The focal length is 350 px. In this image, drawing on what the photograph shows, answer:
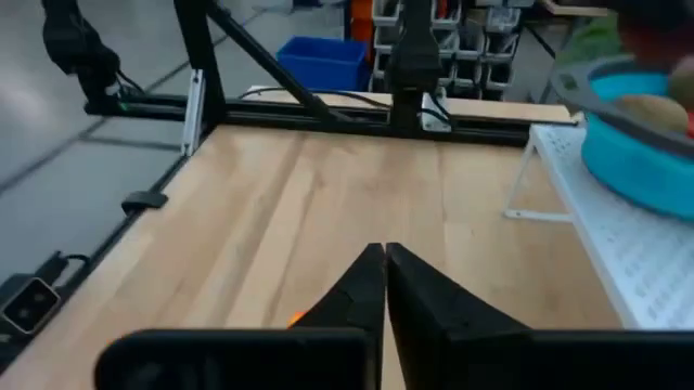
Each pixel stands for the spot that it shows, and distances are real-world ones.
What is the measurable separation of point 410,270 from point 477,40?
231.8 cm

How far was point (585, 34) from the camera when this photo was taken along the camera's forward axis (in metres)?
0.488

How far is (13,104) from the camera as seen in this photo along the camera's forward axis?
102.21 inches

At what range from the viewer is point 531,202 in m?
0.515

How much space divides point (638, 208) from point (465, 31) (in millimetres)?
2076

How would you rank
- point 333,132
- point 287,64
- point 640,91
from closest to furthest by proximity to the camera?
point 640,91 < point 333,132 < point 287,64

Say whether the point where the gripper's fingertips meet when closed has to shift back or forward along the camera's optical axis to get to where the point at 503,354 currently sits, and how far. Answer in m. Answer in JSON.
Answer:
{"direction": "back", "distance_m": 0.070}

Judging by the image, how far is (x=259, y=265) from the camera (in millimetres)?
423

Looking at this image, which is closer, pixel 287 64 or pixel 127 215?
pixel 127 215

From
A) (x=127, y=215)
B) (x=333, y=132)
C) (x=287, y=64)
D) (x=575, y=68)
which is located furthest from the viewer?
(x=287, y=64)

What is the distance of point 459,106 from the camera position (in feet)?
2.388

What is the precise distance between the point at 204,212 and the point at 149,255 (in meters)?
0.090

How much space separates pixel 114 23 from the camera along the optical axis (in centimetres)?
409.1

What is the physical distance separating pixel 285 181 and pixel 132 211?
22.1 centimetres

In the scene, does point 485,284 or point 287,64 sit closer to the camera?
point 485,284

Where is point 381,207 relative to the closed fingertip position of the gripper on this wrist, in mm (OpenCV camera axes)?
(36, -4, 395)

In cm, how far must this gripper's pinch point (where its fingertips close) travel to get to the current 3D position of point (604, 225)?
26.5

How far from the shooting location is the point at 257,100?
28.14 inches

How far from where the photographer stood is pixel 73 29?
1.985 ft

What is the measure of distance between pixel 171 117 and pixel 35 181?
1.843 m

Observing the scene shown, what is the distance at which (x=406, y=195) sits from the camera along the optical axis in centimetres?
52.6

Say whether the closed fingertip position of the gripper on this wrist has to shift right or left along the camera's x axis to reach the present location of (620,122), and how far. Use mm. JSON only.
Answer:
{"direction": "right", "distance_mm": 190}

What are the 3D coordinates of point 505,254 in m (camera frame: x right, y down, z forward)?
(0.197, 0.072, 0.440)

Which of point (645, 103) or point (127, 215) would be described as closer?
point (645, 103)

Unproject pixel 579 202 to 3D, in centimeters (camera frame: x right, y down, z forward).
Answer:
(20.4, 0.4, 30.8)

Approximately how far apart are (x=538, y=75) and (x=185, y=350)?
328.6 centimetres

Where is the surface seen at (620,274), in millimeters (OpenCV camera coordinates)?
(195, 56, 249)
